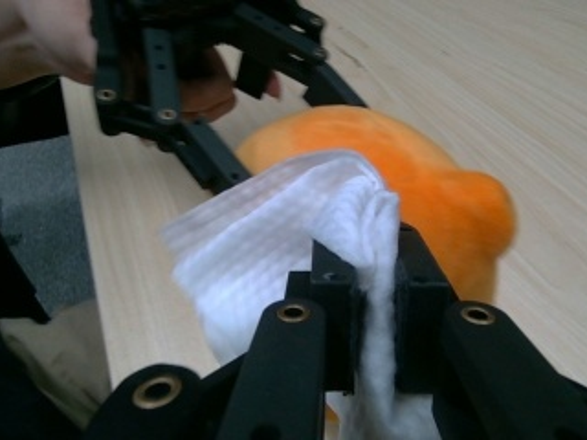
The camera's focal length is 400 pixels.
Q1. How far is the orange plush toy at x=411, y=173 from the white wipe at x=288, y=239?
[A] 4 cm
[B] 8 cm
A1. A

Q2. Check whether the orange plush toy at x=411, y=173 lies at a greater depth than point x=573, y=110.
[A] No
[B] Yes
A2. A

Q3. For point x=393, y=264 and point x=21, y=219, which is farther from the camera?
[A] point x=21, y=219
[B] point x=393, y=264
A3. A

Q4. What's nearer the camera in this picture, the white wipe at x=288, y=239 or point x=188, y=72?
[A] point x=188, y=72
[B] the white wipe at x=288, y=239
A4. B

